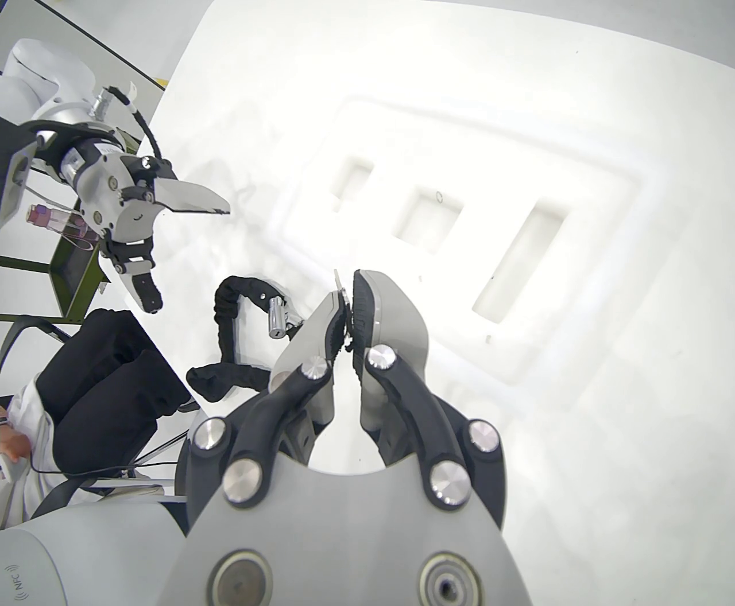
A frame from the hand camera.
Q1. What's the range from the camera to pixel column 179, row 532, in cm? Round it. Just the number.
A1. 40

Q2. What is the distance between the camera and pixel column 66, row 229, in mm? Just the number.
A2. 974

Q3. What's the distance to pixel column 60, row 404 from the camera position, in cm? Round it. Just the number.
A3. 66

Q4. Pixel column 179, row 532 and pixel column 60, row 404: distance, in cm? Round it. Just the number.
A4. 56

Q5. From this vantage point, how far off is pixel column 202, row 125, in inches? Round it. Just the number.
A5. 18

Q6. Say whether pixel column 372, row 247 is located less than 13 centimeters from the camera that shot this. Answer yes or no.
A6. No

